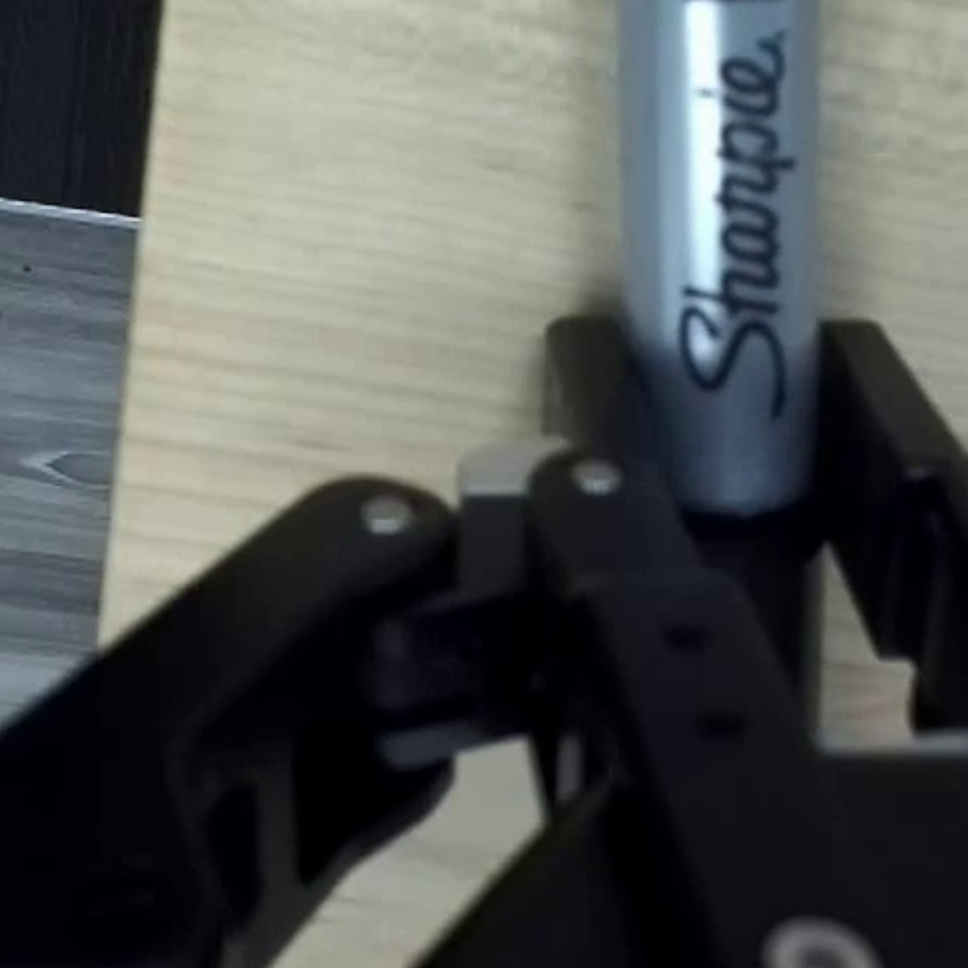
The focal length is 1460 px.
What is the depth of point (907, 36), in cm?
16.4
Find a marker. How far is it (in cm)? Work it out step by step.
Location: (720, 4)
Endpoints: (619, 60), (816, 59)
Apparent size = sqrt((816 - 619)**2 + (60 - 59)**2) = 197 px
Real size ~ 1.9 cm
Depth = focal length * real size / apparent size = 1460 * 1.9 / 197 = 14.1 cm
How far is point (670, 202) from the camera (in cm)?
14.7
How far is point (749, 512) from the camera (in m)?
0.154
